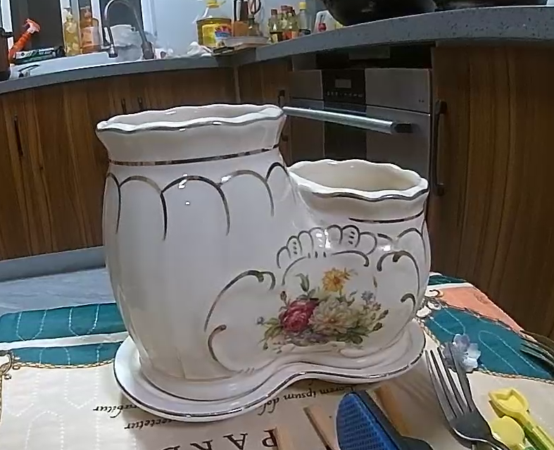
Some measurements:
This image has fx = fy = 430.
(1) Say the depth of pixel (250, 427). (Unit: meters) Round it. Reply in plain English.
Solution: That's 0.21 metres.
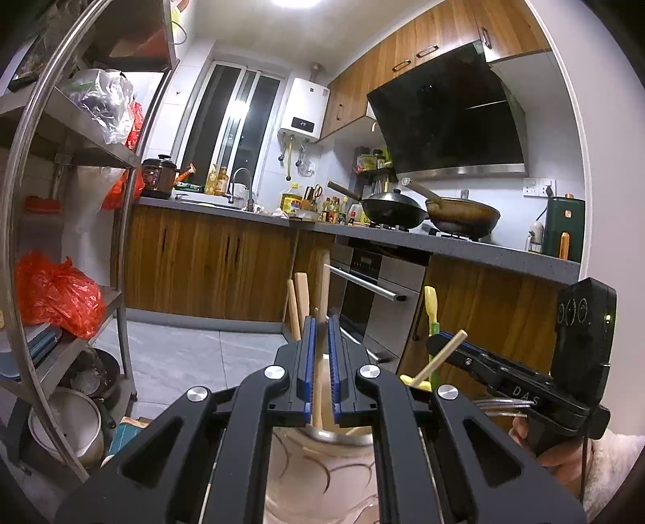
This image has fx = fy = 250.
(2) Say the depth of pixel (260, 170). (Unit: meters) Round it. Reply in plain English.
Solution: That's 1.97 metres.
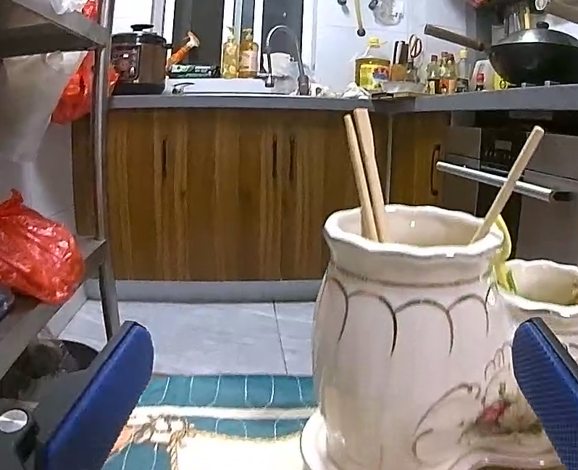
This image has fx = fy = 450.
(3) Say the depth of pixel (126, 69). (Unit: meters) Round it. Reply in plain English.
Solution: That's 1.54 metres.
